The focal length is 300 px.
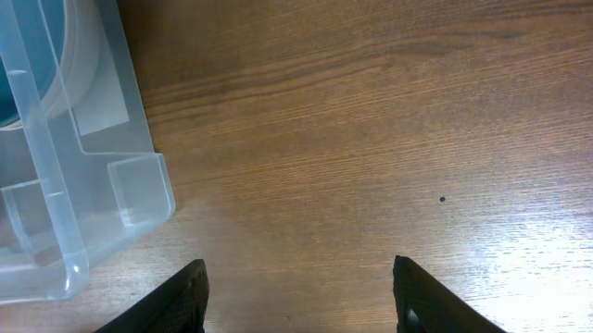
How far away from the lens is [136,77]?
0.320 m

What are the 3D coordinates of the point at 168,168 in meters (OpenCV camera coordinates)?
(-0.136, 0.004, 0.326)

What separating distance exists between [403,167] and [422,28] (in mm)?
120

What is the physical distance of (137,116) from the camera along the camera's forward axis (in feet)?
1.040

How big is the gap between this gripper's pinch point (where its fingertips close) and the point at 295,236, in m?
0.211

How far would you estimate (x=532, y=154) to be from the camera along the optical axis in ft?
0.808

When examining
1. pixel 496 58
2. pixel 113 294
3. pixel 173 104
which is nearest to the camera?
pixel 496 58

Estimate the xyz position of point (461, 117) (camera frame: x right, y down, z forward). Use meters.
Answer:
(0.143, -0.041, 0.255)

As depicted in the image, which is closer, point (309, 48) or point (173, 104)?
point (309, 48)

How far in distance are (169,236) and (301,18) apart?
268 mm

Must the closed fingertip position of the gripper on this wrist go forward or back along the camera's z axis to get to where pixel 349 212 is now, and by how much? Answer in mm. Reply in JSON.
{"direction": "forward", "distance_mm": 192}

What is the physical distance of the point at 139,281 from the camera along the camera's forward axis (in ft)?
1.164

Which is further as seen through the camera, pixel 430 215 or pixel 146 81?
pixel 146 81

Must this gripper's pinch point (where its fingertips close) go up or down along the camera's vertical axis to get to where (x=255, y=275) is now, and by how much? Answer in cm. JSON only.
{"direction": "down", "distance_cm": 8.2}

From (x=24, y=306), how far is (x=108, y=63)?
0.362m

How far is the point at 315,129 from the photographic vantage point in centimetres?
28.4

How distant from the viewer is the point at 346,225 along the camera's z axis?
29.0cm

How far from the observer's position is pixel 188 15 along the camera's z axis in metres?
0.298

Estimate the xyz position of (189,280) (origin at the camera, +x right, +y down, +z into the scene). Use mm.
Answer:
(-28, 31, 80)

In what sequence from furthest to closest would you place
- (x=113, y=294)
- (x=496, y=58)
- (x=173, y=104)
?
(x=113, y=294) > (x=173, y=104) > (x=496, y=58)

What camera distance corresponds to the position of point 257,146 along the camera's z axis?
29.9 cm

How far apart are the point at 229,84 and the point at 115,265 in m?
0.260

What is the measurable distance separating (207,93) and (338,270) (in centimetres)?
22.1

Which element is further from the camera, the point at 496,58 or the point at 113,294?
the point at 113,294

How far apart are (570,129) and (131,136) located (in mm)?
394

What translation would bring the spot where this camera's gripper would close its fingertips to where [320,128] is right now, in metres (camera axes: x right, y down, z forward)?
(0.025, -0.070, 0.188)

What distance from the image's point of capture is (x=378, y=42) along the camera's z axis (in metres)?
0.262
